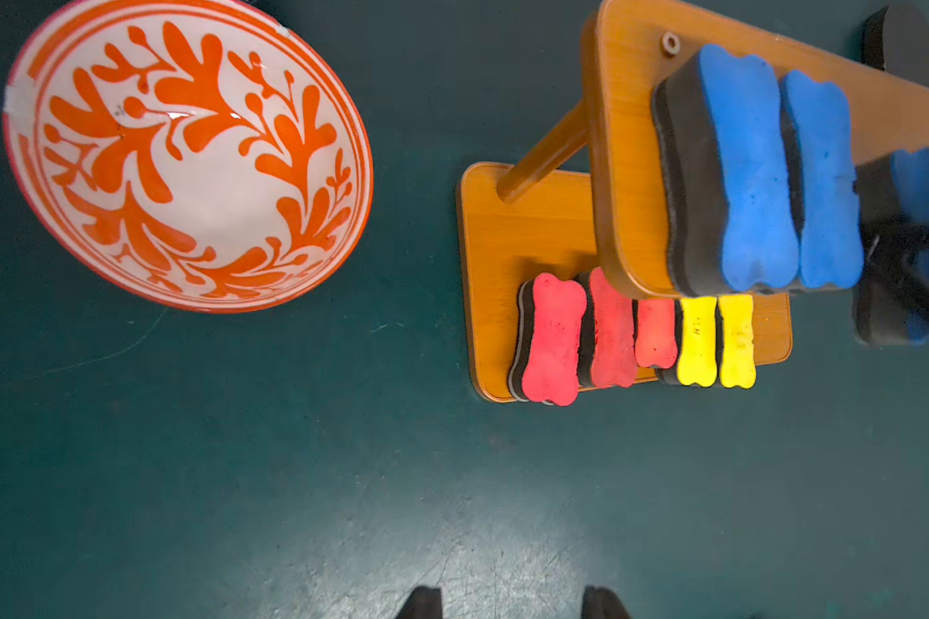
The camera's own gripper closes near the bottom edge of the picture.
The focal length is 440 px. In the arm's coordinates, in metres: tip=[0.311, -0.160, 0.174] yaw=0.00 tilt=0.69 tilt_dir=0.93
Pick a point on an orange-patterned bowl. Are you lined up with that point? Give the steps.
Orange-patterned bowl: pixel (187, 146)
Spot straight below the gripper: (379, 481)
Gap right in the picture: about -0.088 m
Gap up in the picture: about 0.147 m
Picture right, in the arm's axes = (cos(yaw), sin(yaw)) = (cos(0.00), sin(0.00)) = (1.000, 0.000)
Picture up, in the arm's axes = (-sin(yaw), cos(yaw)) = (0.000, 1.000)
Move = gap right * picture right + gap up * picture up = -0.088 * (1.000, 0.000) + 0.147 * (0.000, 1.000) = (-0.088, 0.147) m
New position = tip + move = (0.311, -0.160) + (-0.088, 0.147) = (0.223, -0.013) m
Length of the move = sqrt((-0.088)^2 + 0.147^2) = 0.171 m
Lined up (within 0.02 m)? 0.171 >= 0.02, so no
